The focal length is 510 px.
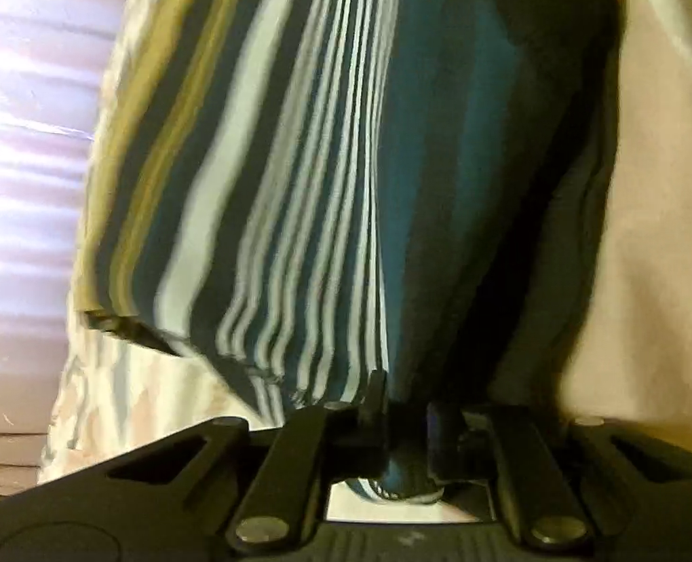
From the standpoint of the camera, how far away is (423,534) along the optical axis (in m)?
0.06

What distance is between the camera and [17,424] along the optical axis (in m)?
1.70

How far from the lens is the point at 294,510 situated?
68 mm

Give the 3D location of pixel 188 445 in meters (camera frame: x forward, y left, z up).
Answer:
(0.090, 0.031, -0.031)

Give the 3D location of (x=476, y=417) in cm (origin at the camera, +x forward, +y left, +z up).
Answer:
(10.3, -2.7, -2.9)

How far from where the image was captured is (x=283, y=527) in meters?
0.06

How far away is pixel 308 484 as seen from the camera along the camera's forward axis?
0.08 meters

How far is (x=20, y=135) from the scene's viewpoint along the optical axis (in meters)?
1.59

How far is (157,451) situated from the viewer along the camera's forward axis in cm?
8.5

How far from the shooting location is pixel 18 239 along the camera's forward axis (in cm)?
164.9

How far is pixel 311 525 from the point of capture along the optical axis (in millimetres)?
67

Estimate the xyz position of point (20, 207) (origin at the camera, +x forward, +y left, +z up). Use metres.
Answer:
(1.639, 1.262, 0.264)
